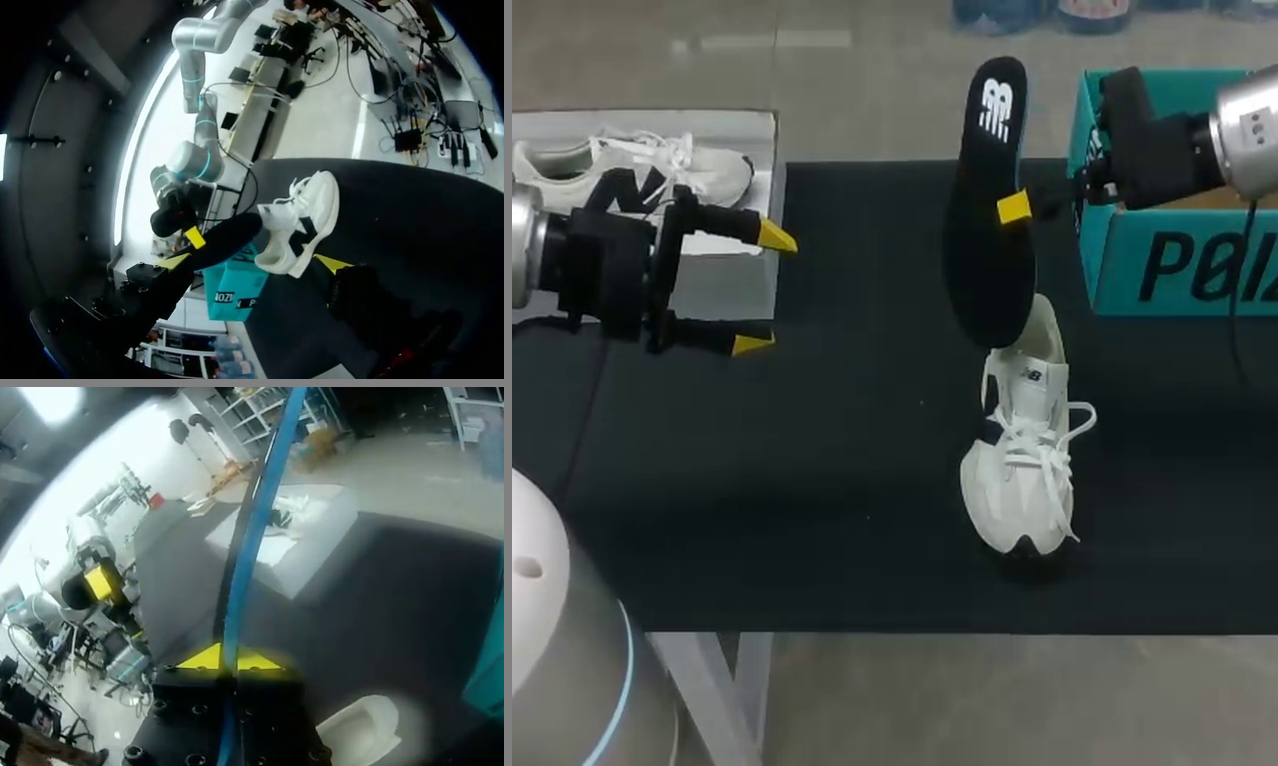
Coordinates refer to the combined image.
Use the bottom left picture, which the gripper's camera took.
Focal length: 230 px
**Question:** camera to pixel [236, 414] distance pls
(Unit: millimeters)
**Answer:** About 4037 millimeters from the camera.

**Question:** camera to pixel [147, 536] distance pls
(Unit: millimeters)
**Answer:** About 1982 millimeters from the camera.

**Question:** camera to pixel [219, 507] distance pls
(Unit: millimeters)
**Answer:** About 1253 millimeters from the camera.

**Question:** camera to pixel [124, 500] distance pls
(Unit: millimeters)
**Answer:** About 3428 millimeters from the camera.

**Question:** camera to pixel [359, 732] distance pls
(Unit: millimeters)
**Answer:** About 175 millimeters from the camera.

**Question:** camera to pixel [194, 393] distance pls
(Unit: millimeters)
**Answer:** About 3643 millimeters from the camera.

